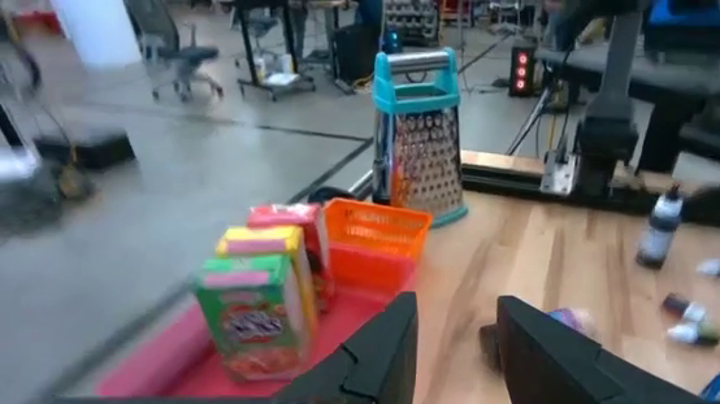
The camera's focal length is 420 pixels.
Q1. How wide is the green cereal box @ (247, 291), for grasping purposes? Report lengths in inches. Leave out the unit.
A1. 3.1

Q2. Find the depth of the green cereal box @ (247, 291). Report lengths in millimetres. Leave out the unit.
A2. 347

